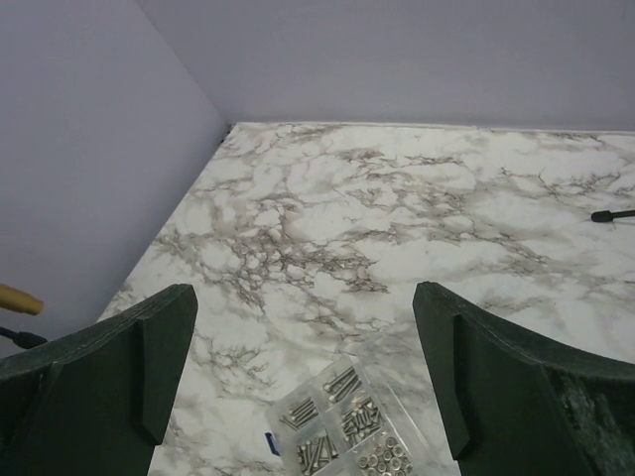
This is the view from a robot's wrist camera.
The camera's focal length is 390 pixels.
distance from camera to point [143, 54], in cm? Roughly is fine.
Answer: 81 cm.
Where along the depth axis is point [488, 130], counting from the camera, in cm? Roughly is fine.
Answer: 65 cm.
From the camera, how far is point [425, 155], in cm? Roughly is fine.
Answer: 68 cm.
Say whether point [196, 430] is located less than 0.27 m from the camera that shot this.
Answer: No.
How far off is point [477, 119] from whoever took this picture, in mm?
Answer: 661 mm.
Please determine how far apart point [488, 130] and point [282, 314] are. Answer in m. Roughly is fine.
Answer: 0.46 m.
